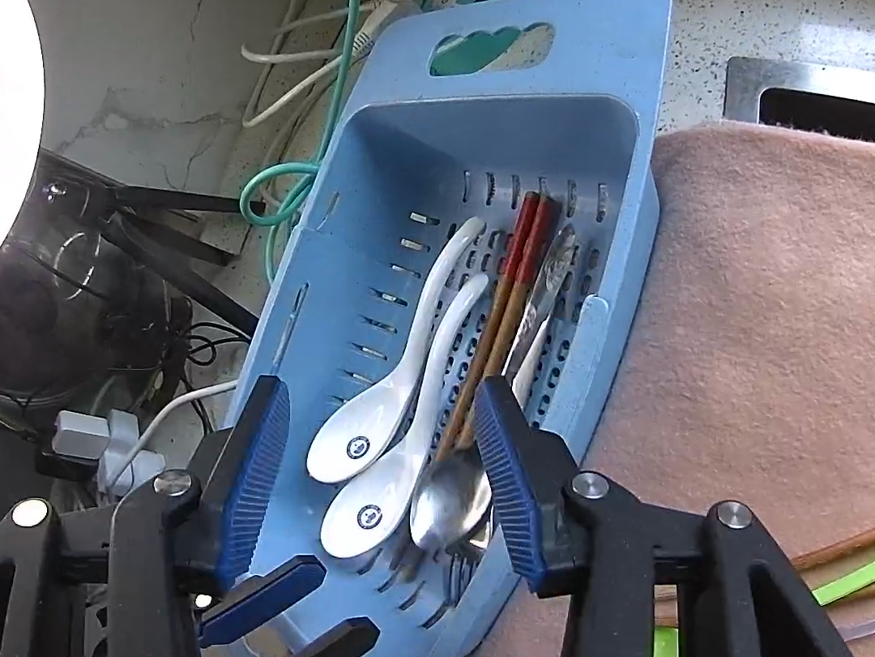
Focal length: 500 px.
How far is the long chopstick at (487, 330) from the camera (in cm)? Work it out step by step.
Physical span ≈ 14.3 cm
Edges: (444, 456), (536, 193)
Apparent span = √((536 − 444)² + (456 − 193)²) = 279 px
Depth = focal length × physical span / apparent span = 500 × 14.3 / 279 = 25.6 cm
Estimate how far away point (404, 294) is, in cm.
30.0
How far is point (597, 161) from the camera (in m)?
0.212
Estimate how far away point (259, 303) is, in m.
0.417
